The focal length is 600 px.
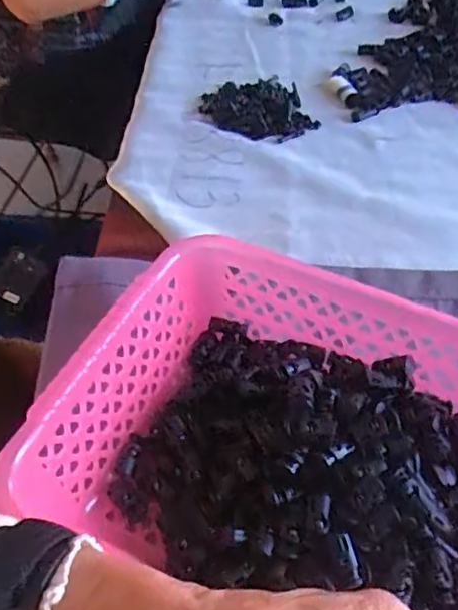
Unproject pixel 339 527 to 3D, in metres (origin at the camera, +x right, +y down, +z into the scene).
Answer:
(0.058, 0.117, 0.313)

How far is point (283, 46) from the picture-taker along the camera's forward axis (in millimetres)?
702

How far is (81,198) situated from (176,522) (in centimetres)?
67.4

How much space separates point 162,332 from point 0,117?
25.35 inches

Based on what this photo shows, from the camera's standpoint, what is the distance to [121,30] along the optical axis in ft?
2.663

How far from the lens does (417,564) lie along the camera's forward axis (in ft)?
0.981

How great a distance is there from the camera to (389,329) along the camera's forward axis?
36.9 centimetres

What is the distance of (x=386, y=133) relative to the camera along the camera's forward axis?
0.586m

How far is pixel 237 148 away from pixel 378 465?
1.173 ft

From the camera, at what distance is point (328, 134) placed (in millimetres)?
593

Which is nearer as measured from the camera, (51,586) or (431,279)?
(51,586)

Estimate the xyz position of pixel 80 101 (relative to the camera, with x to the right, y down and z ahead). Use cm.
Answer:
(-21.5, -29.5, 87.8)

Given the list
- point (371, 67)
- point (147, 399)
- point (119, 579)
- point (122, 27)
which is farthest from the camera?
point (122, 27)

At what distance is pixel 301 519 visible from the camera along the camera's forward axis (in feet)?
1.052

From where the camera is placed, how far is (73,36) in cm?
79.7

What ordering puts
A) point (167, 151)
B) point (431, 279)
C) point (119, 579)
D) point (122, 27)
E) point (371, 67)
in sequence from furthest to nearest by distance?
point (122, 27) > point (371, 67) > point (167, 151) > point (431, 279) > point (119, 579)

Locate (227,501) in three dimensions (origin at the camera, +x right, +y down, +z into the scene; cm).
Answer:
(0.0, 11.3, 34.5)

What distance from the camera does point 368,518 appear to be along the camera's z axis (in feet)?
1.022

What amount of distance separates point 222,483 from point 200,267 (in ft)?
0.476

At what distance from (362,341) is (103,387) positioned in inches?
6.53

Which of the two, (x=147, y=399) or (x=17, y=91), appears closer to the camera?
(x=147, y=399)

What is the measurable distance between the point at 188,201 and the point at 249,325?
16.1 cm

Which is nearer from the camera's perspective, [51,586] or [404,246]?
[51,586]
